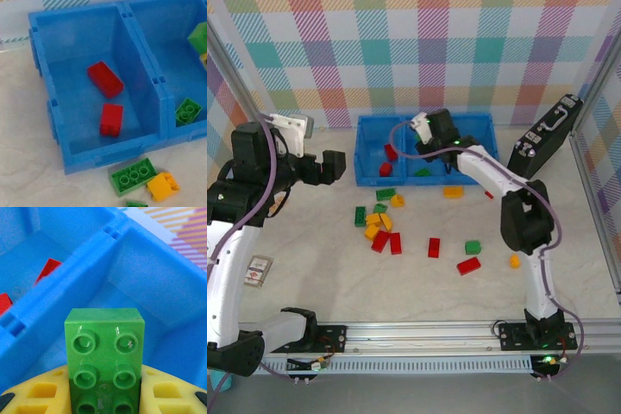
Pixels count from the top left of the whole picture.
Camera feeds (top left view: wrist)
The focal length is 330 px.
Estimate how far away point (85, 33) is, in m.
0.561
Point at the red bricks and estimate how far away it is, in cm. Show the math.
Position in the image: (105, 79)
Edges: (92, 64), (118, 95)
Span in pixels = √((118 − 92)² + (95 − 64)²) = 40 px
Real span ≈ 7.2 cm
Distance from the camera = focal length × real span / span in pixels = 330 × 7.2 / 40 = 59.4 cm
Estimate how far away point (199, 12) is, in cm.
58.4
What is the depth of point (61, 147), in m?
0.423
